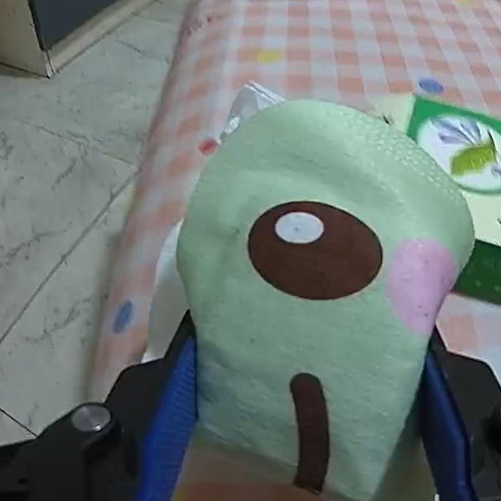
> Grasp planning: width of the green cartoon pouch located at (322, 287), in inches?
~2 inches
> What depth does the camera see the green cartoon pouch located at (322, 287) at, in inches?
~4 inches
